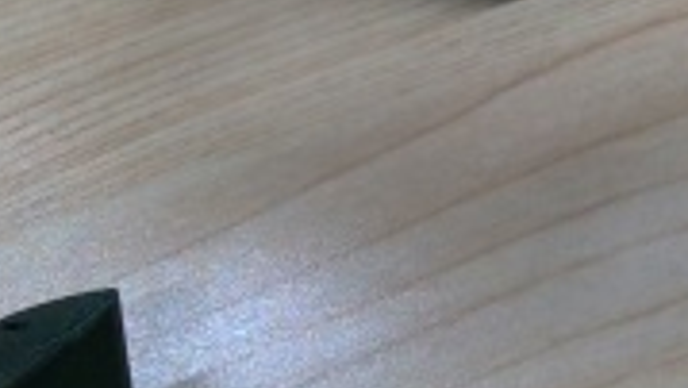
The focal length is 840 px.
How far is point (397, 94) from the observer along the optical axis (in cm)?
14.6

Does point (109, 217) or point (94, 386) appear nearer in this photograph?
point (94, 386)

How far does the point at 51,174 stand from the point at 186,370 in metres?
0.043

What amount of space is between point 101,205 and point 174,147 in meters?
0.015

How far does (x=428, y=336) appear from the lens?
0.401 feet

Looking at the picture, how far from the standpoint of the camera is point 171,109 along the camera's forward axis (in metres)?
0.150

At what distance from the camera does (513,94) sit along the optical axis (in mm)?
143

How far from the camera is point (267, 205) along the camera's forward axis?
0.452ft

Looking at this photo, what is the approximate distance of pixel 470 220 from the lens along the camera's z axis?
0.431 feet

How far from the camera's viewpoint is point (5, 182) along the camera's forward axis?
0.481 ft

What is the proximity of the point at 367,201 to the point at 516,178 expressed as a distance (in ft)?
0.080

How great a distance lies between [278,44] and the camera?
0.154 meters

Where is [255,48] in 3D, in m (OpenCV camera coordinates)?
(-0.015, -0.025, 0.154)

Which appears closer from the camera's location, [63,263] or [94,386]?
[94,386]

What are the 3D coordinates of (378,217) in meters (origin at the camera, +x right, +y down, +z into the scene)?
(0.006, 0.004, 0.134)

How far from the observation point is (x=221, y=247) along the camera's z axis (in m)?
0.135

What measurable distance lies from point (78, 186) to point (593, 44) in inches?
3.58

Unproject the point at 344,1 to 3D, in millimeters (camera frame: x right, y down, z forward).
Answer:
(1, -35, 158)

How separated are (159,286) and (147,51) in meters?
0.046
